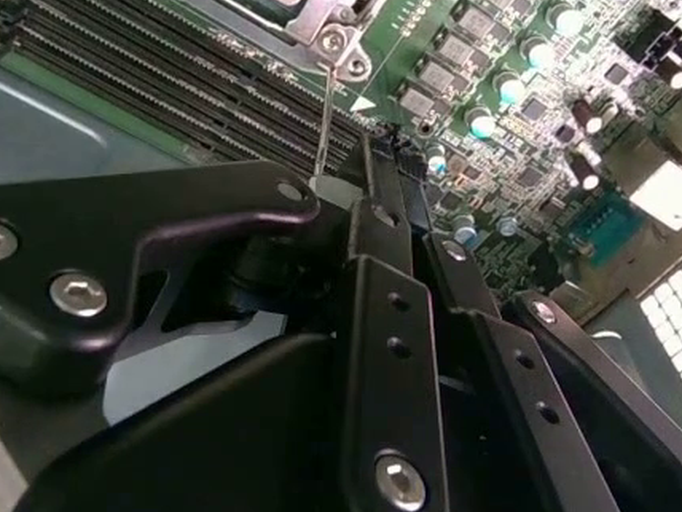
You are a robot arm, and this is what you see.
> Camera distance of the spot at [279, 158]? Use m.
Close to 0.221 metres.
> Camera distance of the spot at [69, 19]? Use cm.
Roughly 19.1 centimetres from the viewpoint.
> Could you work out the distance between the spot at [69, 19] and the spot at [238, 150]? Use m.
Approximately 0.068 metres.
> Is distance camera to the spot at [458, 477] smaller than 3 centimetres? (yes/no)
no
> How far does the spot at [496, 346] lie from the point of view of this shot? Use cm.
Maybe 9.6 centimetres.
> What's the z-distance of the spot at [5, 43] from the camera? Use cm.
The depth is 18.8 centimetres.
